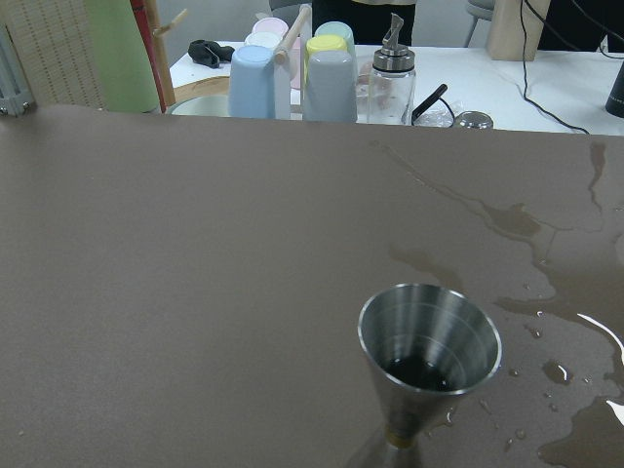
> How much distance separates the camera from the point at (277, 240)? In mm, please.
About 376 millimeters from the camera.
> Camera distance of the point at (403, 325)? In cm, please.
The camera is 17.7 centimeters from the point at (403, 325).
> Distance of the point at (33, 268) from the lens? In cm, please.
Close to 35.0 centimeters.
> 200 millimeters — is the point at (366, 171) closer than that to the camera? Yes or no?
No.
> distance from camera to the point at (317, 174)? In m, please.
0.458 meters from the camera.
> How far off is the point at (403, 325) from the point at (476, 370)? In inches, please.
My estimate is 1.2 inches.
